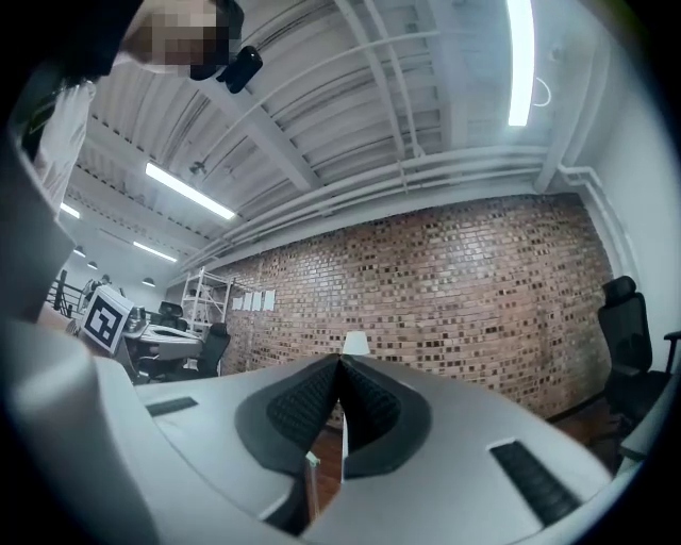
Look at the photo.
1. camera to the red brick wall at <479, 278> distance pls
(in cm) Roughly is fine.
Estimated at 110 centimetres.
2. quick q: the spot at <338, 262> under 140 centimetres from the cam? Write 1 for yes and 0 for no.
0
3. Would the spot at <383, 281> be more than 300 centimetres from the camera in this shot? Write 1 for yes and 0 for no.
0
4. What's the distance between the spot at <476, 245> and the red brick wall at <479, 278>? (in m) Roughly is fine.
Close to 0.31 metres.
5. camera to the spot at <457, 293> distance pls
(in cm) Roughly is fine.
It's 116 centimetres away.
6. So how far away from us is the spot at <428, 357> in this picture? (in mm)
About 1109 millimetres.
